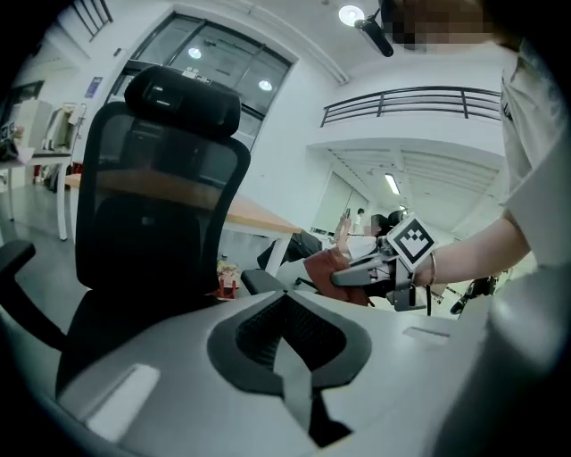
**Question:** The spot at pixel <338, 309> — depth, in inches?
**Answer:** Somewhere near 2.8 inches.

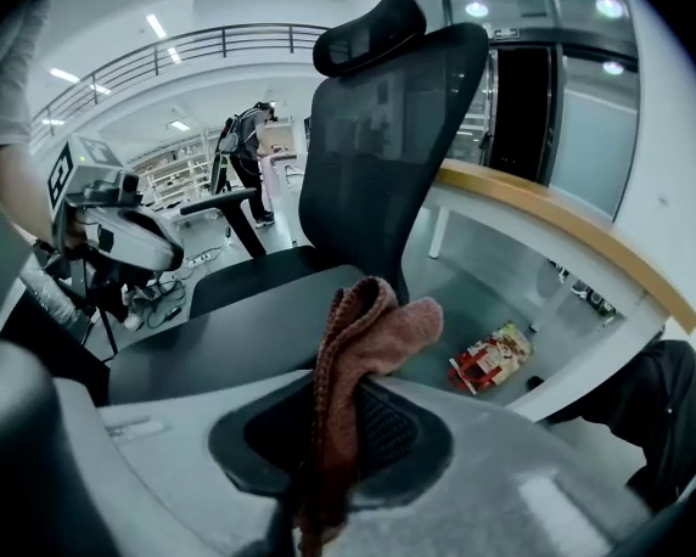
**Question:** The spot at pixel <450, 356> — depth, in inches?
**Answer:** Somewhere near 30.8 inches.

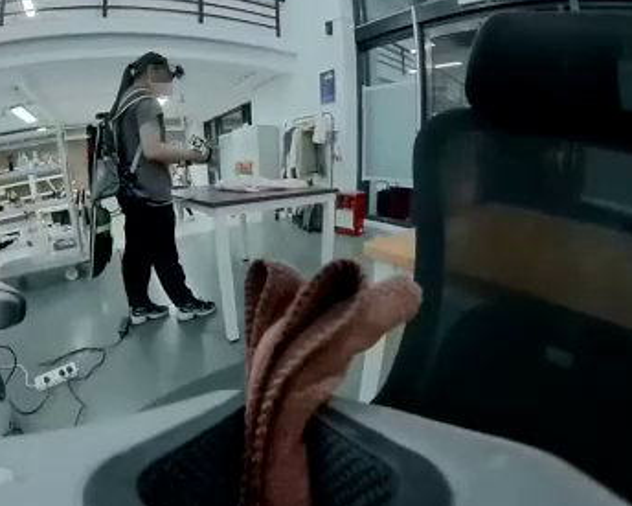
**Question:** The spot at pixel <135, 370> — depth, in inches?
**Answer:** Somewhere near 43.3 inches.

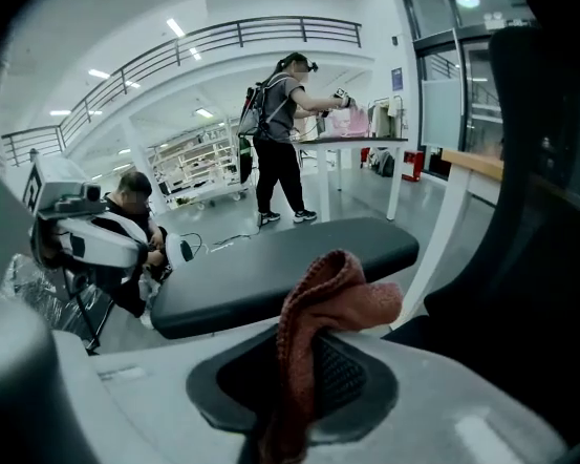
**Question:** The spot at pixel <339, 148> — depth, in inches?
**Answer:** Somewhere near 37.1 inches.

